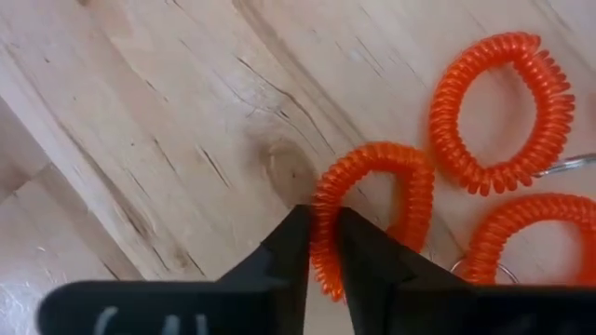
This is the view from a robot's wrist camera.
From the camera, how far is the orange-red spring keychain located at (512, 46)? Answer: Maybe 3.1 in.
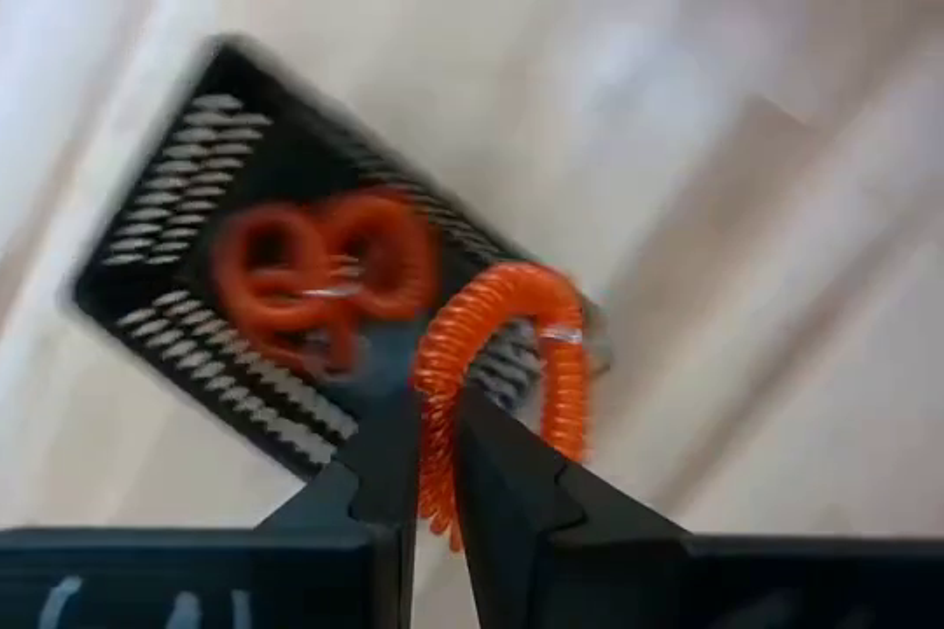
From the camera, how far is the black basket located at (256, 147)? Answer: Maybe 9.2 in.
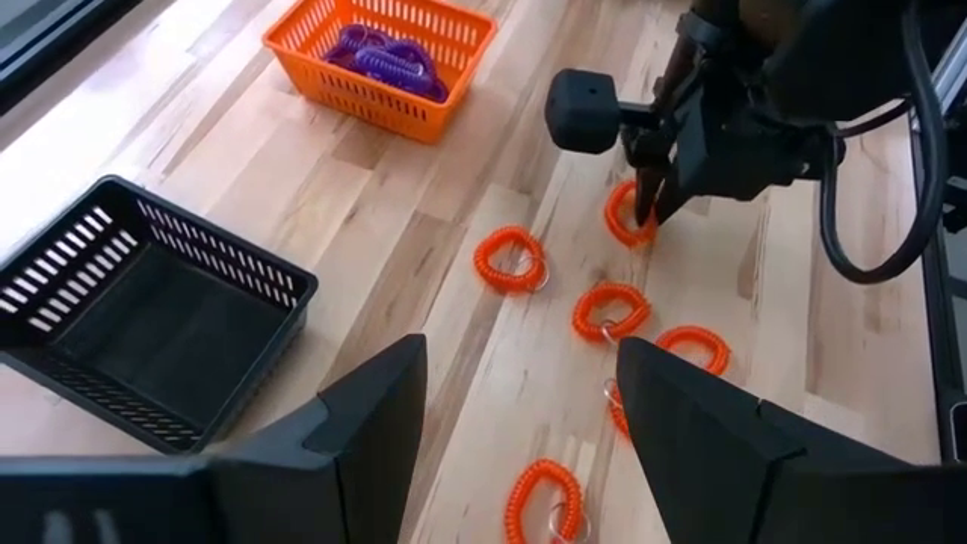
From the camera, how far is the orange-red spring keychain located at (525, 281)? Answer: Maybe 13.8 in.
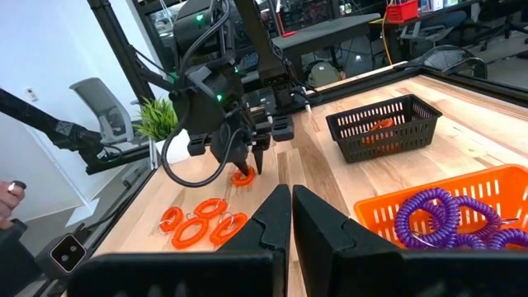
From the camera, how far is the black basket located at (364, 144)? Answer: Maybe 16.2 in.
